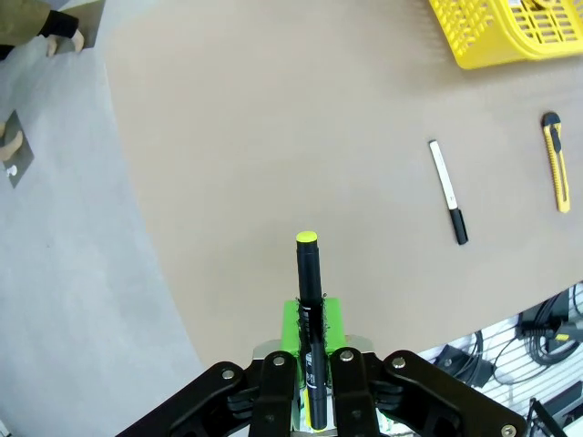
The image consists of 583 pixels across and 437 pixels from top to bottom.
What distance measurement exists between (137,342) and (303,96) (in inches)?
60.32

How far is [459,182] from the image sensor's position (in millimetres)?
384

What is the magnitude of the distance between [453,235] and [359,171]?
0.151 meters

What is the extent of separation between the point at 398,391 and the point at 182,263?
0.393m

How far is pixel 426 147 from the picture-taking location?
1.252 feet

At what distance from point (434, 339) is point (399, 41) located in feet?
1.340

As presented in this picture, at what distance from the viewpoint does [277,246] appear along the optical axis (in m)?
0.421

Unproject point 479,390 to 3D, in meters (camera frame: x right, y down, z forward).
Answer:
(0.418, 0.372, 0.573)

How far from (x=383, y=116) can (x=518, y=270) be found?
293 mm

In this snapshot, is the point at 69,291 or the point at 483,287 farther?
the point at 69,291

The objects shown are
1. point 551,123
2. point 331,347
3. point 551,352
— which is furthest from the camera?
point 551,352

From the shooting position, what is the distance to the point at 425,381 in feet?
0.289

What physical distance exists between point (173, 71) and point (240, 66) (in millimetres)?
97

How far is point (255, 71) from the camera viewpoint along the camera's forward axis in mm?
390

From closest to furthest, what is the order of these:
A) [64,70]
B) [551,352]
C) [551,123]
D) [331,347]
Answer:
1. [331,347]
2. [551,123]
3. [551,352]
4. [64,70]

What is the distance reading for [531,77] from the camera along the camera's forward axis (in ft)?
1.134

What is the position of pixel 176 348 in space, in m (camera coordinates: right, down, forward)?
(-0.544, 0.610, 1.438)

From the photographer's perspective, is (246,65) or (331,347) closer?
(331,347)

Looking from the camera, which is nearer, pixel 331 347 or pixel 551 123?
pixel 331 347

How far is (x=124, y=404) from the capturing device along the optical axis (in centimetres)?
155.2

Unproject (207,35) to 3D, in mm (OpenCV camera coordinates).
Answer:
(-112, -251, 387)

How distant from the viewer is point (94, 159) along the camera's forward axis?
1.339 m

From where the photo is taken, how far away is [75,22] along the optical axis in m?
1.190
